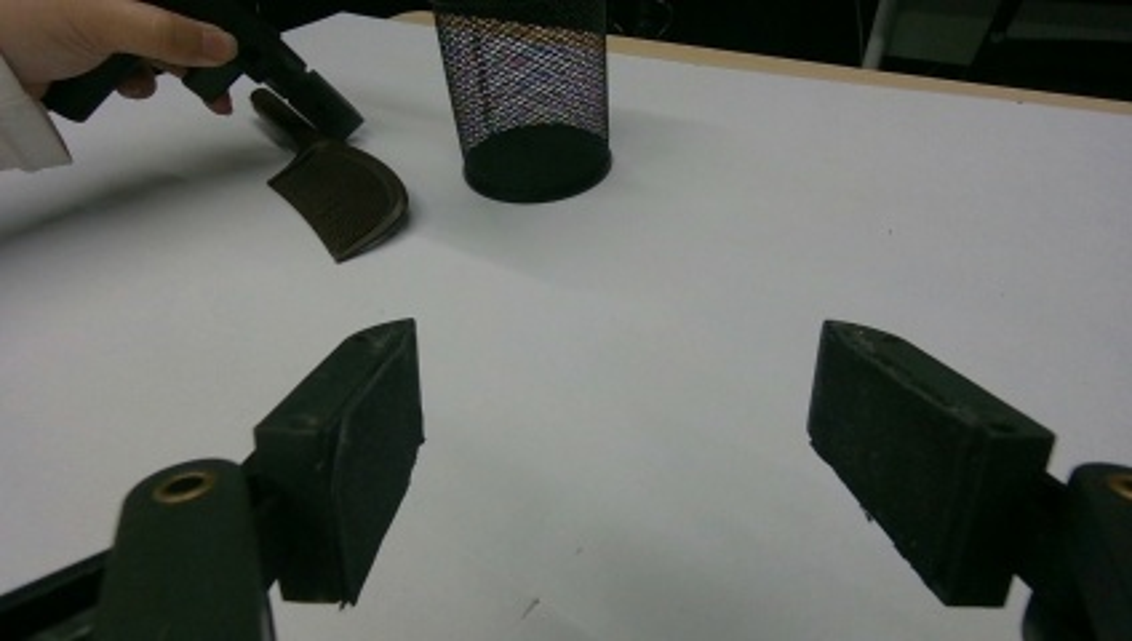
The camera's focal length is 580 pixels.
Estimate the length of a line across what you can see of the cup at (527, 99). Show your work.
Real size ≈ 7.5 cm
Edges: (453, 102), (607, 97)
Size in the image = √((607 - 453)² + (102 - 97)²) = 154 px
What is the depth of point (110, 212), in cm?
32.4
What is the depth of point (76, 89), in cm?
28.8
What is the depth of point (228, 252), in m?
0.286
